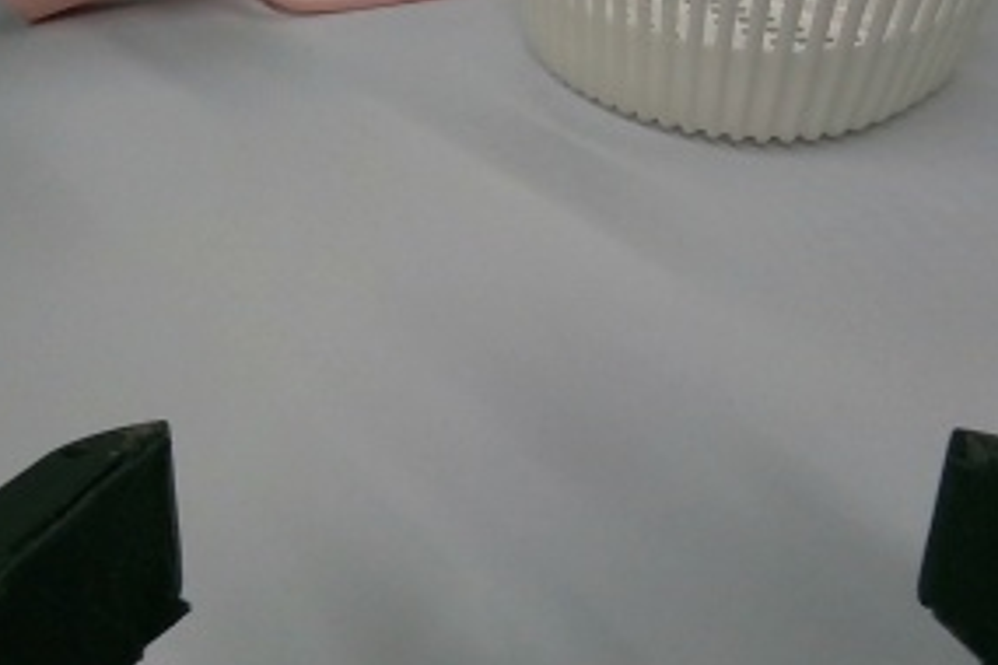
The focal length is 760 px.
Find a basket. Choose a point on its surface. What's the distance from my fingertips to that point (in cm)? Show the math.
Where the fingertips would meet: pixel (531, 432), depth ≈ 11.2 cm
Basket: pixel (810, 50), depth ≈ 20.3 cm
Forward = object depth − fingertip depth = 20.3 − 11.2 = 9.1 cm
Right of the fingertips ≈ 8.2 cm
Down from the fingertips ≈ -9.7 cm
Straight-line distance = √(forward² + right² + down²) = √(9.1² + 8.2² + (-9.7)²) = 15.6 cm
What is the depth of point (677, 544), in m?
0.154
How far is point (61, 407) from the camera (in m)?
0.198
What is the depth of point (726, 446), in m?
0.167
